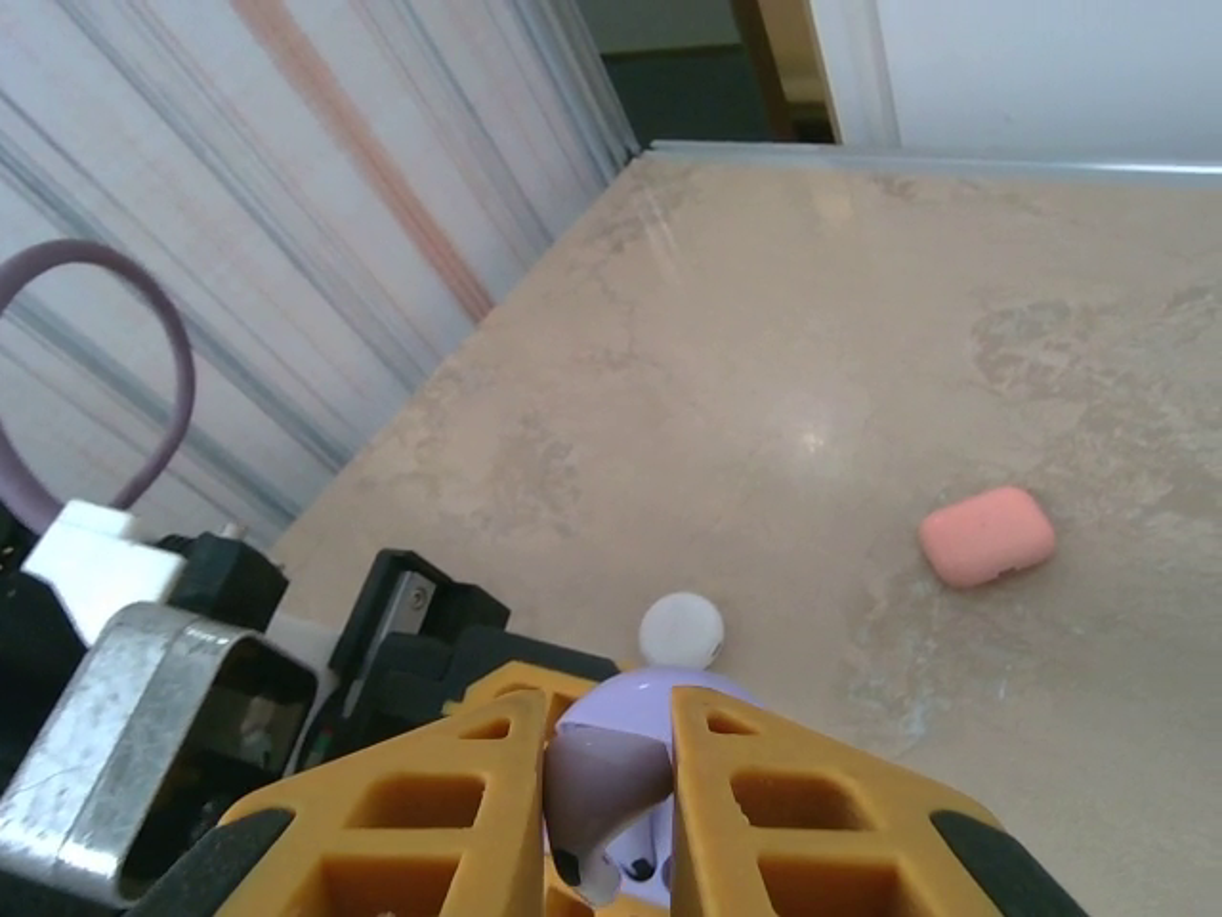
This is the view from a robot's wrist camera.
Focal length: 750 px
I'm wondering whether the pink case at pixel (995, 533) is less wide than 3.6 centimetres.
nope
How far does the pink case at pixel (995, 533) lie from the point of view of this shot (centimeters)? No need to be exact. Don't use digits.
thirty-eight centimetres
